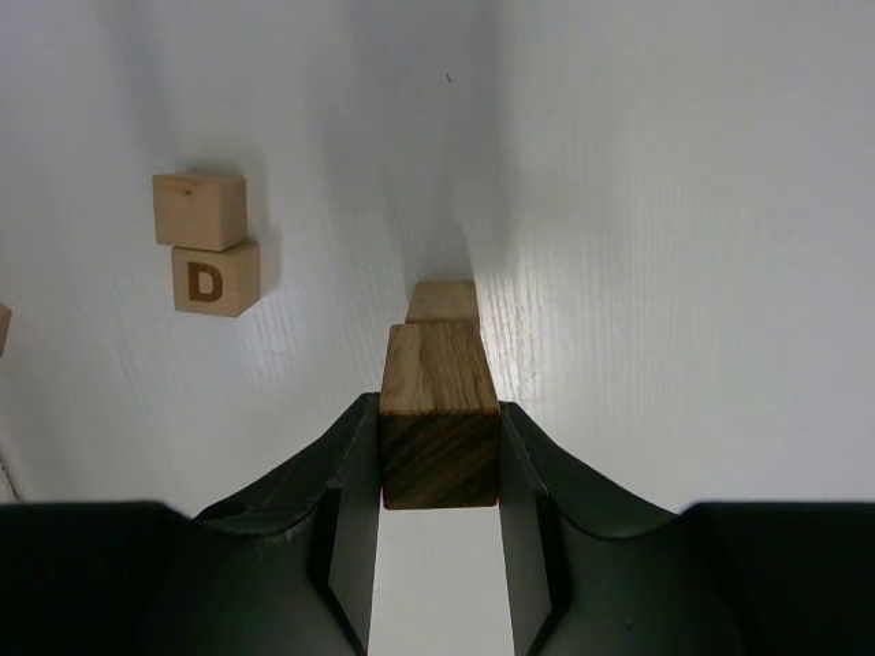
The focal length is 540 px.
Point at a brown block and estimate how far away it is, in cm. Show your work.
Pixel: (439, 402)
Opposite edges: (380, 416), (498, 416)
Span in pixels = 498 - 380 = 118 px
Real span ≈ 2.8 cm
Distance from the camera = focal length × real span / span in pixels = 540 × 2.8 / 118 = 12.8 cm
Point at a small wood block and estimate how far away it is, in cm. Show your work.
Pixel: (435, 301)
Opposite edges: (411, 302), (476, 303)
Span in pixels = √((476 - 411)² + (303 - 302)²) = 65 px
Real span ≈ 2.8 cm
Distance from the camera = focal length × real span / span in pixels = 540 × 2.8 / 65 = 23.3 cm
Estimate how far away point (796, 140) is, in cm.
24.1
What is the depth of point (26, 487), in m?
0.313
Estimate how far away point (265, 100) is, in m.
0.240
